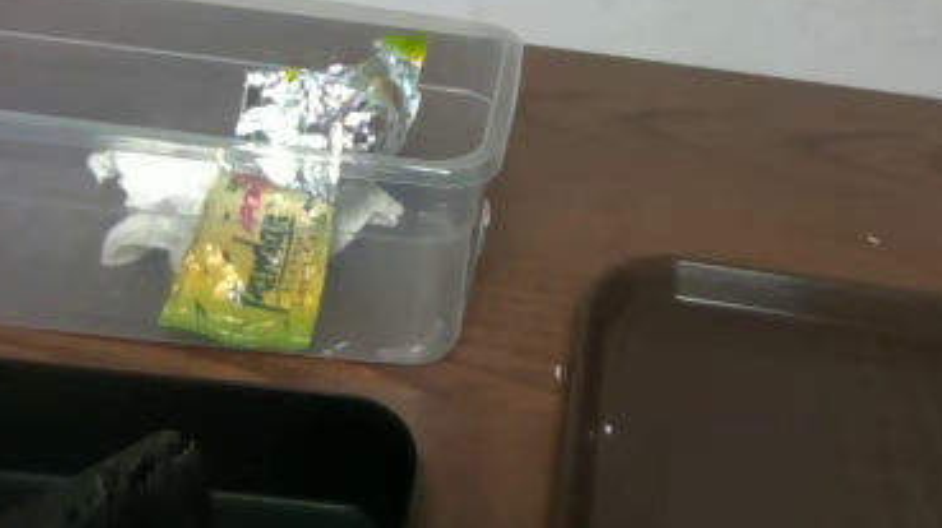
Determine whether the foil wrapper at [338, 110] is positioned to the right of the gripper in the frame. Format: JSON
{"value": false}
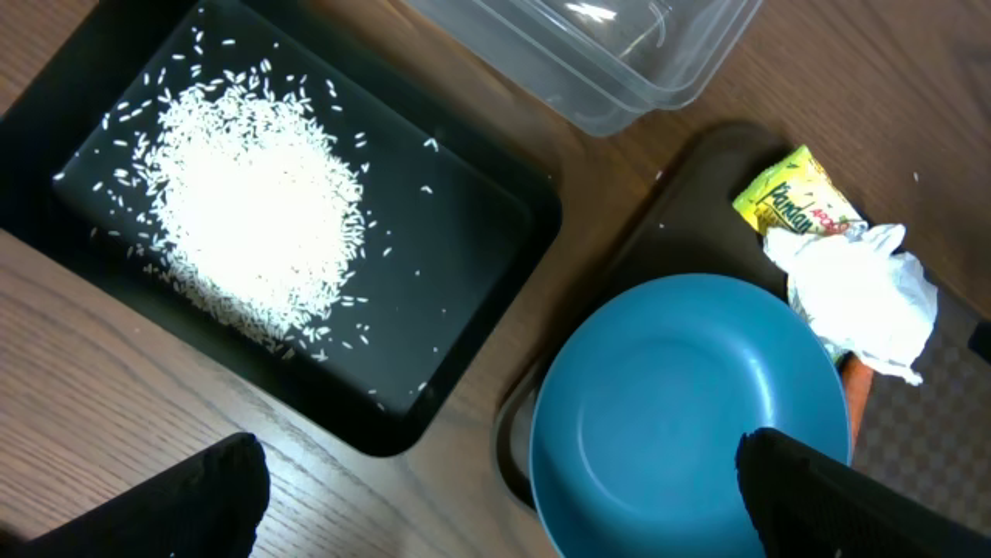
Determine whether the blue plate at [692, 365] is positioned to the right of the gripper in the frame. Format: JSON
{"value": true}
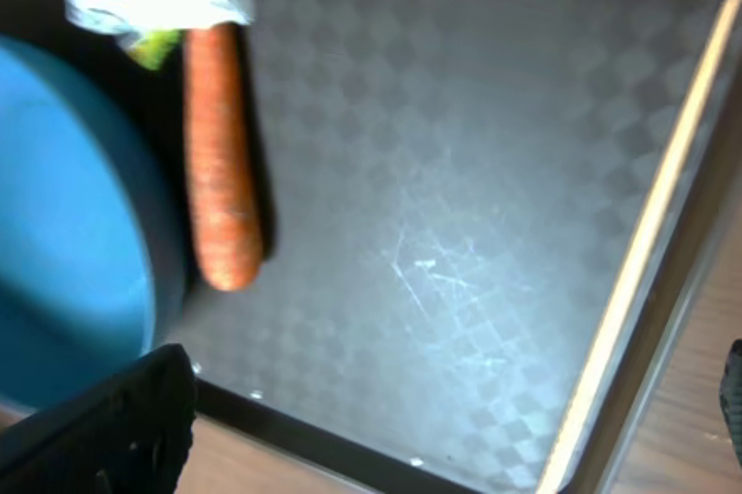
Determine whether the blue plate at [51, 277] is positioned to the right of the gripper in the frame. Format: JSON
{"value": false}
